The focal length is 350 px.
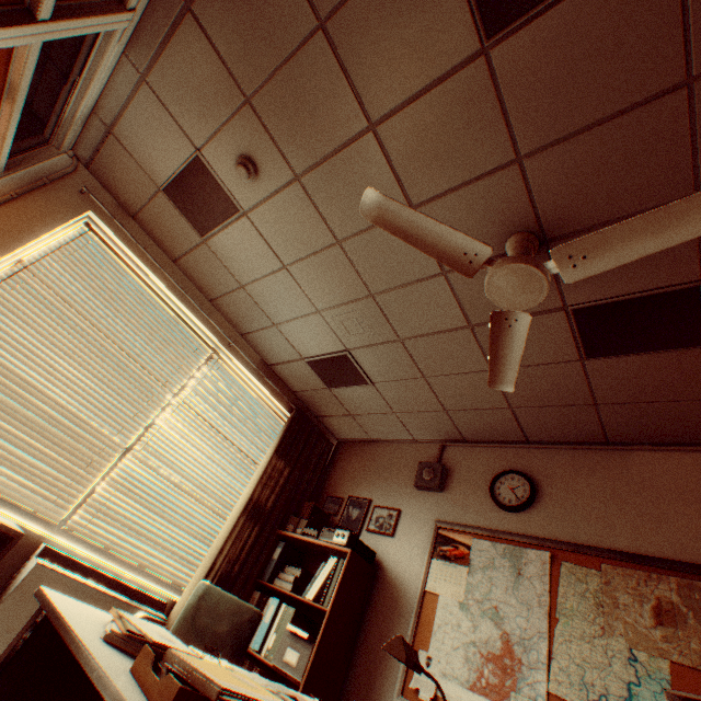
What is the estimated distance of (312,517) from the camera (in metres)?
4.04

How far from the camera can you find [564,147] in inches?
72.2

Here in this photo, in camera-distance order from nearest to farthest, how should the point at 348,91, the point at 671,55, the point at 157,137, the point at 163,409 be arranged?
the point at 671,55 < the point at 348,91 < the point at 157,137 < the point at 163,409

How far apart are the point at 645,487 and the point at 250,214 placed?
396 cm

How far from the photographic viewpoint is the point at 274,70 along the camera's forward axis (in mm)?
2113

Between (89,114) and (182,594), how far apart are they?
14.6 ft

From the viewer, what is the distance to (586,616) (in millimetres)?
2488

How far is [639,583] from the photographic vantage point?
8.07 ft

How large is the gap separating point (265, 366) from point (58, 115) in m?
2.99

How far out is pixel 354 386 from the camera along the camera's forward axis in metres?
4.12

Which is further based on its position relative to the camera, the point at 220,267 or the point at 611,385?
the point at 220,267

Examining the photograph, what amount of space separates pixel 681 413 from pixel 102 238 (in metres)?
5.29

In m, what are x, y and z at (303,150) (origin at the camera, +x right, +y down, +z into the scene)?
(-0.32, -1.36, 2.38)

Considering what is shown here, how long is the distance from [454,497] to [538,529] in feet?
2.74

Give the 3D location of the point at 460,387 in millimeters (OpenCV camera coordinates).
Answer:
(1085, 362, 3455)

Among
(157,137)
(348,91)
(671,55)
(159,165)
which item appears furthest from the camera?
(159,165)

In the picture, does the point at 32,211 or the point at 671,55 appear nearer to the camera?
the point at 671,55

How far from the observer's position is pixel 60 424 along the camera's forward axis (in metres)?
3.00

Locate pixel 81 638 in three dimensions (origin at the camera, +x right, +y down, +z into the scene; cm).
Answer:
(-81, 87, 106)

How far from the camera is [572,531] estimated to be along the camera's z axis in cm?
291

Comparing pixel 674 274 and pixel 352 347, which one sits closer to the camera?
pixel 674 274

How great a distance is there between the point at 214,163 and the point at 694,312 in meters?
3.45

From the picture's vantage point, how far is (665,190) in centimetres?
180
